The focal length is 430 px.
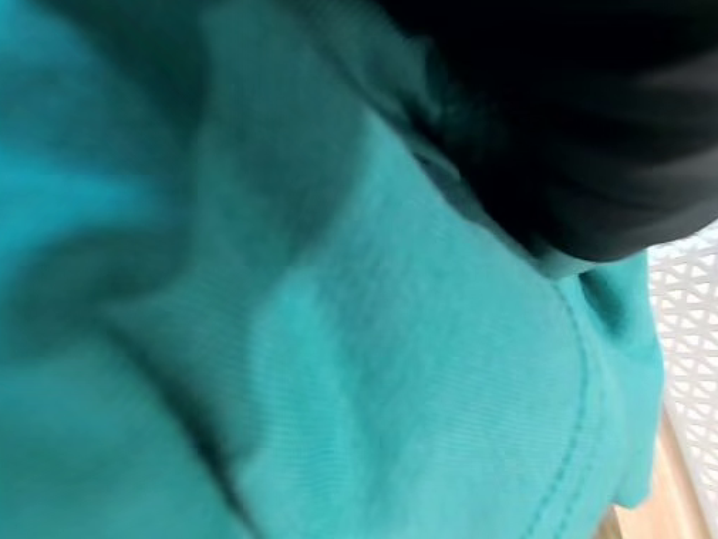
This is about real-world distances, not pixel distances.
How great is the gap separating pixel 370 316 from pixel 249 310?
0.053 feet

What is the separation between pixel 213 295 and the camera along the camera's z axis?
5.2cm

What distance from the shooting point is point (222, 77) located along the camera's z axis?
0.06 metres

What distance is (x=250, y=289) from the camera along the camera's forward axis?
0.178ft

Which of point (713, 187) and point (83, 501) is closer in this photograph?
point (83, 501)

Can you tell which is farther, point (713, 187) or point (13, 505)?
point (713, 187)

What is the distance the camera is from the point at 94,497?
0.140 feet

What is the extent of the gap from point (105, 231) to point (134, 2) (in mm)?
29

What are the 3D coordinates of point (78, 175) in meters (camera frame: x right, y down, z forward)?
(-0.031, -0.011, 0.051)

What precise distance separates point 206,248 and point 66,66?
0.03 metres

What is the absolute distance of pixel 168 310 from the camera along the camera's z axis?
0.05 m

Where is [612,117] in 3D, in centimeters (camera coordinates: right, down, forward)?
(3.7, -2.2, 5.9)

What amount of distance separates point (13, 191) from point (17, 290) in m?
0.01

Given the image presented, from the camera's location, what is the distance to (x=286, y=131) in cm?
5.6

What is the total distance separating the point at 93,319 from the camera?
47 mm

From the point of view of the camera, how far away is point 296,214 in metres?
0.06

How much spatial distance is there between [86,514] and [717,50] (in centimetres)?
8.4

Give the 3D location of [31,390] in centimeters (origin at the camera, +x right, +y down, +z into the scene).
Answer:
(-3.1, 1.1, 4.4)

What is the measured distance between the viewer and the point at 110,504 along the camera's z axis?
0.04 meters
